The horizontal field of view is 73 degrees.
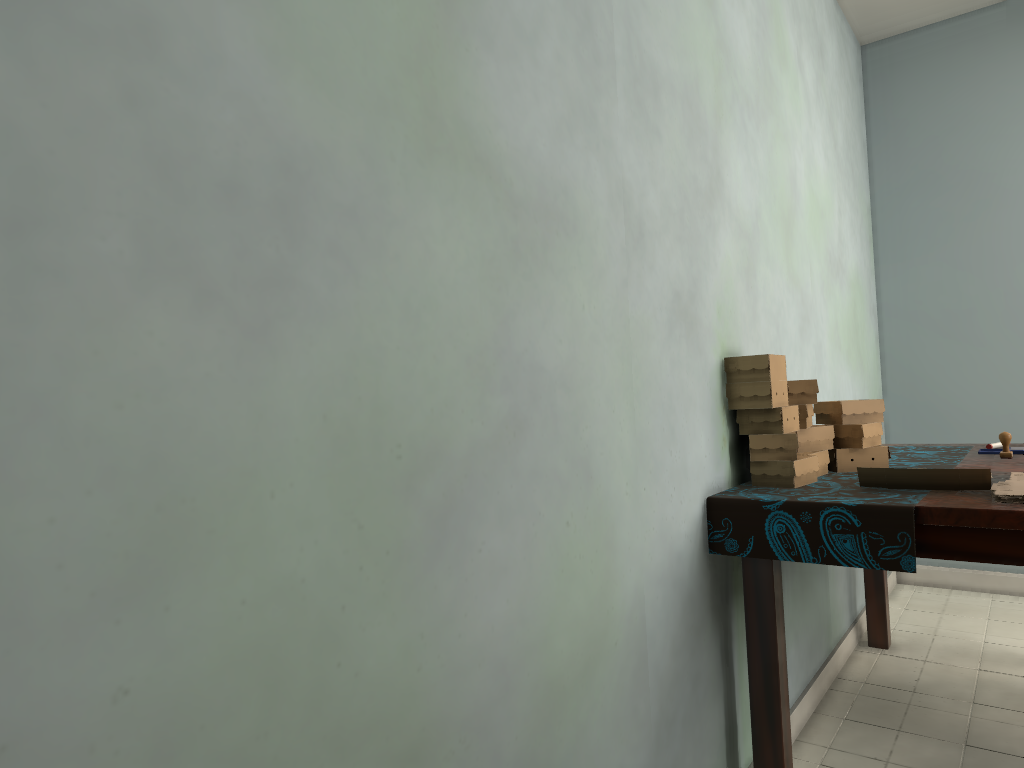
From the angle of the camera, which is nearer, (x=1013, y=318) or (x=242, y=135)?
(x=242, y=135)

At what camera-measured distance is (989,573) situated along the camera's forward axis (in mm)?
3213

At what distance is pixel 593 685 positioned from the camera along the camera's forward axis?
1148 millimetres

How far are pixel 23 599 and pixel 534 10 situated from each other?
1045 mm

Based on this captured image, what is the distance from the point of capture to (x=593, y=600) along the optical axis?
1.163m

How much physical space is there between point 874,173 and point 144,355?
373.8 cm

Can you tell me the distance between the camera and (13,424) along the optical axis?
0.517 metres

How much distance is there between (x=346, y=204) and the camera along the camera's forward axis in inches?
30.83

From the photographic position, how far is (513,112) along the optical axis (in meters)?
1.054

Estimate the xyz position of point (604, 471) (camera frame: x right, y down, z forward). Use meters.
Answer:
(0.161, 0.153, 1.215)

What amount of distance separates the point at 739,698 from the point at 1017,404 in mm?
2377

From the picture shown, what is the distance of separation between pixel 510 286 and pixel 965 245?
3131 mm

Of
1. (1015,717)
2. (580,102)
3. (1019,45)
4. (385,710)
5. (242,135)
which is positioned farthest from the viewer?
(1019,45)

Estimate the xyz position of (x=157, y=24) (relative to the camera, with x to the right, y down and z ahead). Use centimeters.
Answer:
(-31.6, -32.0, 62.1)

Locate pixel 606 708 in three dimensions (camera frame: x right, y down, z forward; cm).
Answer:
(16.0, 54.9, 117.8)

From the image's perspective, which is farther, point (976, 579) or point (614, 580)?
point (976, 579)

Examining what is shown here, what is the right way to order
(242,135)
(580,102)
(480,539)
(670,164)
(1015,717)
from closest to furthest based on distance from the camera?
(242,135) → (480,539) → (580,102) → (670,164) → (1015,717)

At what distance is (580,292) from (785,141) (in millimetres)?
1491

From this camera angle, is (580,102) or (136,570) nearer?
(136,570)

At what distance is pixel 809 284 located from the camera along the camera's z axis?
95.76 inches

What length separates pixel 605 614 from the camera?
1.192 meters

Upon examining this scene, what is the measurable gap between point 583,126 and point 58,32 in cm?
84.3

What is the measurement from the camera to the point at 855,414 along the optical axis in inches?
75.68
